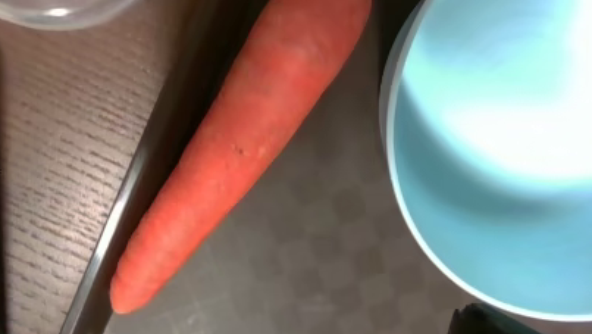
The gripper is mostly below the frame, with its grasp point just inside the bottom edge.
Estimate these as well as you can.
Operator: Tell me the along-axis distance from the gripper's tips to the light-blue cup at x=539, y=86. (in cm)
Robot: 9.1 centimeters.
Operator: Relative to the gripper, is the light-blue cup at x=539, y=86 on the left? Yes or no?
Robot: No.
